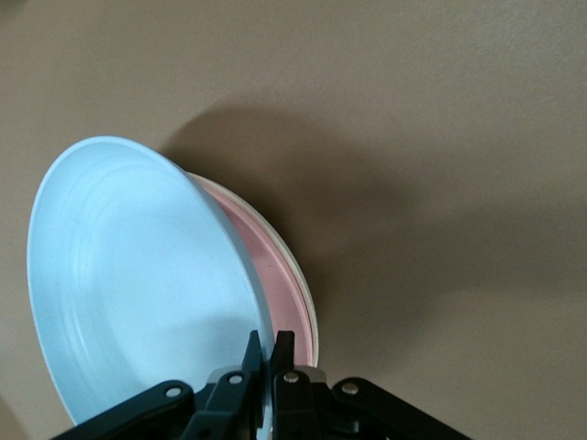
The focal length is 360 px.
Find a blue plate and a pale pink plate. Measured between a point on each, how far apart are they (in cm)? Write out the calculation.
Blue plate: at (138, 284), depth ≈ 22.1 cm
Pale pink plate: at (275, 275), depth ≈ 19.8 cm
Difference in the image plane ≈ 8.8 cm
Depth difference = 22.1 − 19.8 = 2.3 cm
Straight-line distance = √(difference in the image plane² + depth difference²) = √(8.8² + 2.3²) = 9.1 cm
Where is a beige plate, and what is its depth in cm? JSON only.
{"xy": [309, 307], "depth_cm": 19.8}
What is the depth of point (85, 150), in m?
0.172
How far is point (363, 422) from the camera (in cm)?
9.9
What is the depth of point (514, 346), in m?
0.175
